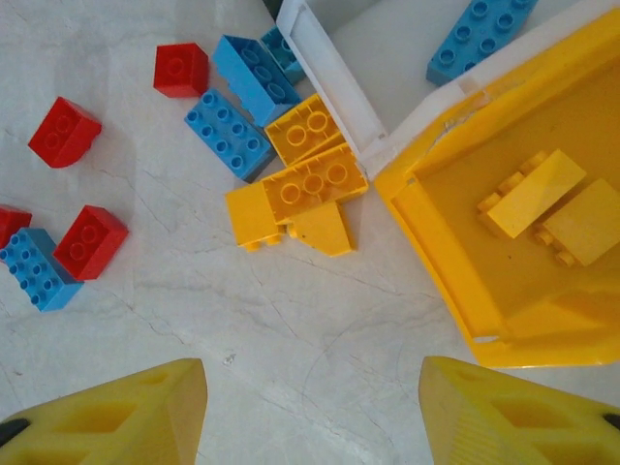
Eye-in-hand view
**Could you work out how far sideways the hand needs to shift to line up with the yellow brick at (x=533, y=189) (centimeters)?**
right: 11.6

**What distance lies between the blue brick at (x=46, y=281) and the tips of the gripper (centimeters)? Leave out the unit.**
27.7

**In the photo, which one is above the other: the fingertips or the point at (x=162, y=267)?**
the point at (x=162, y=267)

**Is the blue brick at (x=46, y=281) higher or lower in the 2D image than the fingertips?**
higher

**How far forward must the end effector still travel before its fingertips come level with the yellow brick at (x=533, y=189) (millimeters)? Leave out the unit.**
119

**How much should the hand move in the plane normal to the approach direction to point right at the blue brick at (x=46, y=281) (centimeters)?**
left: 19.9; down: 8.6

